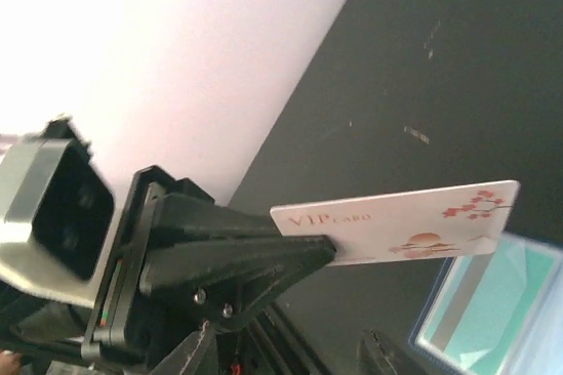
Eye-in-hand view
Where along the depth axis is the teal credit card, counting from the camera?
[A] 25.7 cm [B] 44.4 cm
A

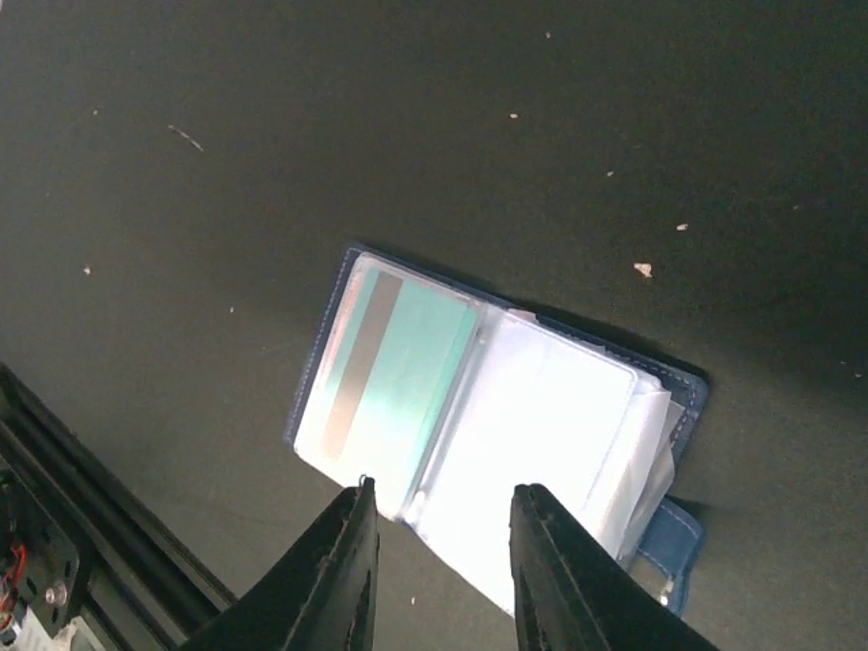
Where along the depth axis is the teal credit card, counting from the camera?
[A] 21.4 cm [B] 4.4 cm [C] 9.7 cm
A

